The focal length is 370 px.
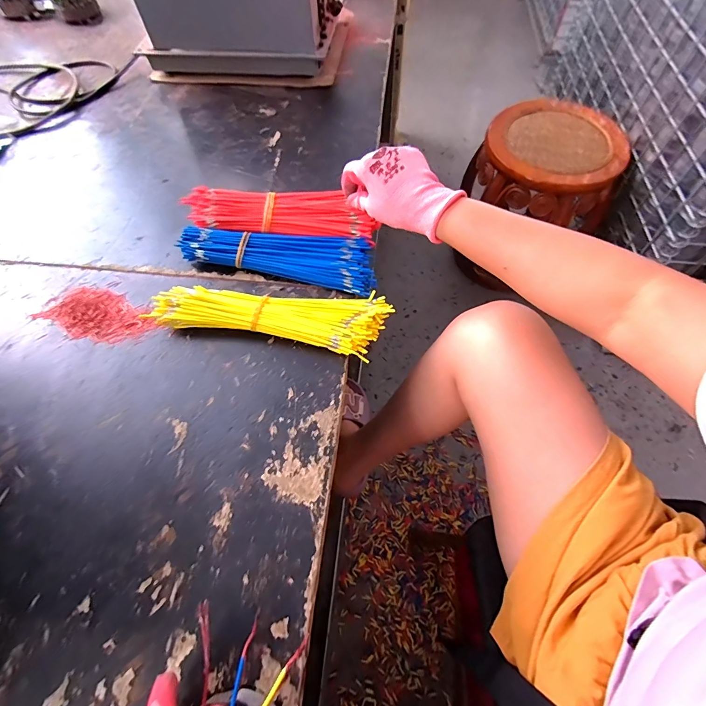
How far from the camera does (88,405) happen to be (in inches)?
15.90

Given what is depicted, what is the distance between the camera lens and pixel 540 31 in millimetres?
1546

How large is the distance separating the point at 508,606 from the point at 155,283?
578mm

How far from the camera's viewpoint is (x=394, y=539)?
0.828m

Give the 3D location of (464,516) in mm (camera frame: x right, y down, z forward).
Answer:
(256, 377, 842)

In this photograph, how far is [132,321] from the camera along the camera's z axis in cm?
44.1

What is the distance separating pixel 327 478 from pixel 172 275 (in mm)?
326

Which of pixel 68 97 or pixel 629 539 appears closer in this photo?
pixel 629 539

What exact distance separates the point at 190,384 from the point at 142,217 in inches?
11.19

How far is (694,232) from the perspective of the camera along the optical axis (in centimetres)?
67.3

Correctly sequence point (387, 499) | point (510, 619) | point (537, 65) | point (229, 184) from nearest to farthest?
point (510, 619) < point (229, 184) < point (387, 499) < point (537, 65)

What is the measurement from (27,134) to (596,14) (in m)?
1.408

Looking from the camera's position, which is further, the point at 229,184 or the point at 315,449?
the point at 229,184

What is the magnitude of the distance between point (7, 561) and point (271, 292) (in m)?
0.361

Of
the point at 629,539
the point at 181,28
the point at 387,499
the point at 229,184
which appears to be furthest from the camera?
the point at 387,499

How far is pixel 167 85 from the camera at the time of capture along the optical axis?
0.670 m

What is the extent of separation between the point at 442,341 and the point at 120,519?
0.391 m

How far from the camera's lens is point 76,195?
1.821 ft

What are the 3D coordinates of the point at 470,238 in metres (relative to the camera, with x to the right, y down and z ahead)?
(0.112, -0.110, 0.351)

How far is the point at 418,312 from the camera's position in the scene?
1.092m

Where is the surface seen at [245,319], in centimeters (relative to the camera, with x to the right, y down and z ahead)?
(-12.0, -3.8, 40.7)

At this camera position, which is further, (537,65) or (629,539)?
(537,65)

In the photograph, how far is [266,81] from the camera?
0.666 m
